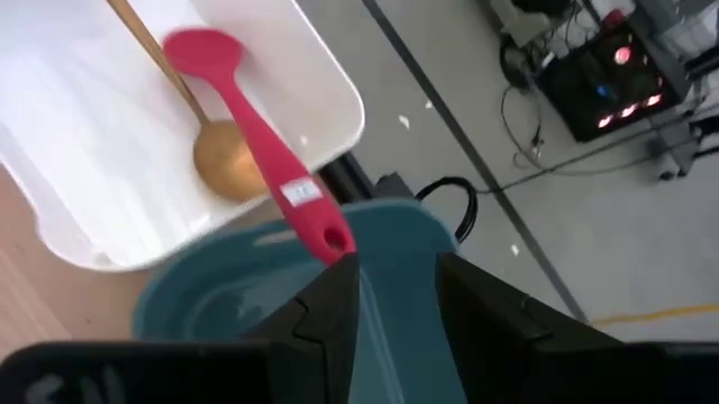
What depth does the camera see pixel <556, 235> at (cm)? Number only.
168.2
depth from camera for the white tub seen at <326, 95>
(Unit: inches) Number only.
7.5
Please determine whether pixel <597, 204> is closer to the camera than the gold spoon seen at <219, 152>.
nope
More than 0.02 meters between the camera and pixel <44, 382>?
yep
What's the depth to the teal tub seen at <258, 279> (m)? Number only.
0.201
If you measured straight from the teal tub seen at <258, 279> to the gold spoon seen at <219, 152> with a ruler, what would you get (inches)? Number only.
2.9
